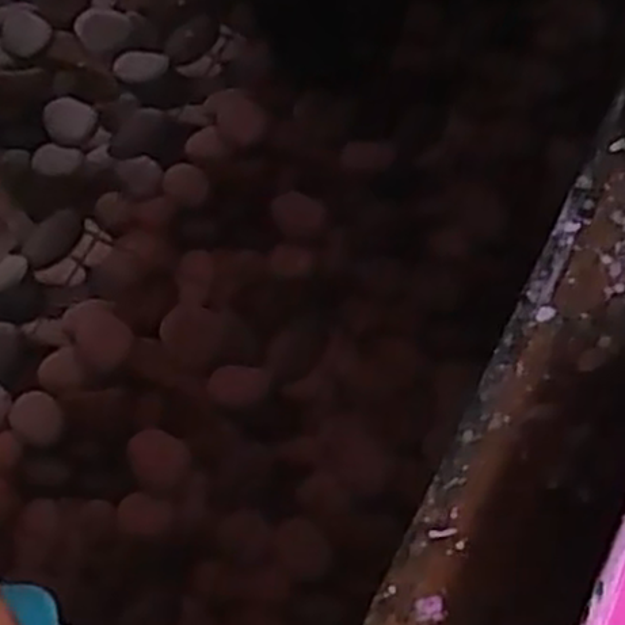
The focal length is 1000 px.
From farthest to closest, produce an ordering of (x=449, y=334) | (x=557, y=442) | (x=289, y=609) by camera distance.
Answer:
(x=449, y=334)
(x=289, y=609)
(x=557, y=442)

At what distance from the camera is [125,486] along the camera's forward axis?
1307mm

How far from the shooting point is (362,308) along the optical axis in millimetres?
1391

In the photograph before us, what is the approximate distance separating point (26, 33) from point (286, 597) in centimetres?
100.4

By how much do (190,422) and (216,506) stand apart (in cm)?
12.0

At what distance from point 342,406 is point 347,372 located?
0.050 meters

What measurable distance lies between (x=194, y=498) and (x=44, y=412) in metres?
0.249

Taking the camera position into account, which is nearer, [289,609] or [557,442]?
[557,442]

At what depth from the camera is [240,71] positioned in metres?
1.616

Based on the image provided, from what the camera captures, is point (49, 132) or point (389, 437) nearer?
point (389, 437)

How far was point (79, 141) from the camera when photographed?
1.552 metres

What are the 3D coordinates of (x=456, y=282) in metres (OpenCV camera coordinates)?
(0.202, -0.042, 1.393)

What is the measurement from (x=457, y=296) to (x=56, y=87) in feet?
2.406

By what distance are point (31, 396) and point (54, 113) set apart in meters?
0.474

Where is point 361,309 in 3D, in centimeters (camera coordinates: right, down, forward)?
(6.9, -0.4, 139.1)

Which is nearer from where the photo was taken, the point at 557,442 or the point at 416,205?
the point at 557,442

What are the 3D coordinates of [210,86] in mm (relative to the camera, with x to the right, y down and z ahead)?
(-163, -365, 1617)

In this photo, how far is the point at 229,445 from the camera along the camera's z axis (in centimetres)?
131.6

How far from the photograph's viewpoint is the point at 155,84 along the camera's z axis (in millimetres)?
1629

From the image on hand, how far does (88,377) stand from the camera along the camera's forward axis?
139.7cm

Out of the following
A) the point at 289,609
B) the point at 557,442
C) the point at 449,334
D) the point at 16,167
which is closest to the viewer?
the point at 557,442

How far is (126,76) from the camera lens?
5.393 ft

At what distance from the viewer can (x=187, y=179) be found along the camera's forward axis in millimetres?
1489
